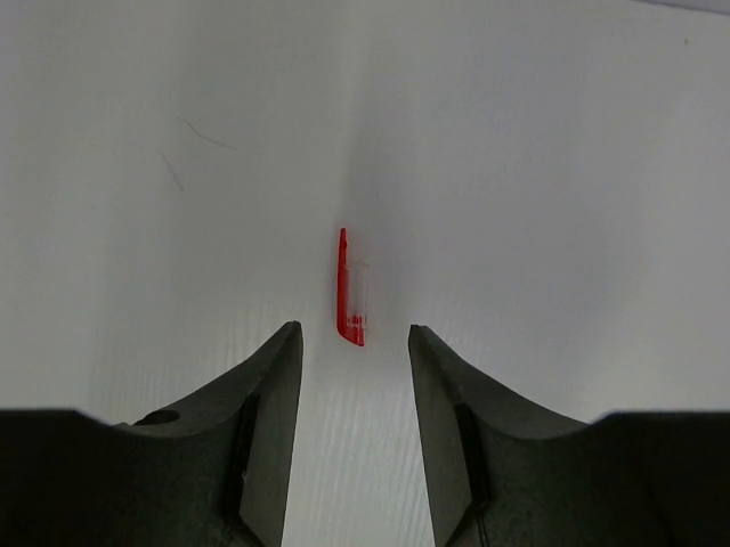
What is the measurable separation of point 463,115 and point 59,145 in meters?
0.176

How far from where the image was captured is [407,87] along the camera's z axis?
0.191 metres

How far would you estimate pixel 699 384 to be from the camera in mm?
203

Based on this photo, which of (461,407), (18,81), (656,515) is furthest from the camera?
(18,81)

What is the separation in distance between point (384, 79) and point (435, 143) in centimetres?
3.5

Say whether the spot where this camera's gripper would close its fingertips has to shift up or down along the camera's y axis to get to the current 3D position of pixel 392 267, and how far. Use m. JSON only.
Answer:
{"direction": "up", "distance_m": 0.024}

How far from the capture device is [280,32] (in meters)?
0.189

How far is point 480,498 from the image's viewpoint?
0.220ft

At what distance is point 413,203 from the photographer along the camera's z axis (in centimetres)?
19.5

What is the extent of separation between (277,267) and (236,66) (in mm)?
88

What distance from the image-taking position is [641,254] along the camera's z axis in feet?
0.649

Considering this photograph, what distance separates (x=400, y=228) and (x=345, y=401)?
8.2 cm

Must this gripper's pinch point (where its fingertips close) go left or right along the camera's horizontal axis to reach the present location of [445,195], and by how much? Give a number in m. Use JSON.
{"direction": "right", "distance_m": 0.036}

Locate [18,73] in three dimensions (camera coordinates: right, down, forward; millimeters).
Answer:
(-149, -88, 189)

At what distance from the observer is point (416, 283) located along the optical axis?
0.198 meters

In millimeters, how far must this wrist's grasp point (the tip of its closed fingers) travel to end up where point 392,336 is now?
53

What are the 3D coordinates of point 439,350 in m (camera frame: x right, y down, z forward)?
(0.019, 0.019, 0.116)

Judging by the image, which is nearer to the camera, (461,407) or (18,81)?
(461,407)

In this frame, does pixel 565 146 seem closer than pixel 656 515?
No

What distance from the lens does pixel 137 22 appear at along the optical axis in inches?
7.39

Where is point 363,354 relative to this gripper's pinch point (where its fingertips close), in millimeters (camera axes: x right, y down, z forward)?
(0, 15, 51)

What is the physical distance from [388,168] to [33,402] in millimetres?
192

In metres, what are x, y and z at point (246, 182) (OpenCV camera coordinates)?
(-0.052, -0.041, 0.194)

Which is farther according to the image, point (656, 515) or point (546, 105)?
point (546, 105)

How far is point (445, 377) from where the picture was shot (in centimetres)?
9.6

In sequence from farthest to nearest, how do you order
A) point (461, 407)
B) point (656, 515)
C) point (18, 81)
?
point (18, 81)
point (461, 407)
point (656, 515)

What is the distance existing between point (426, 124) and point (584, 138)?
0.230ft
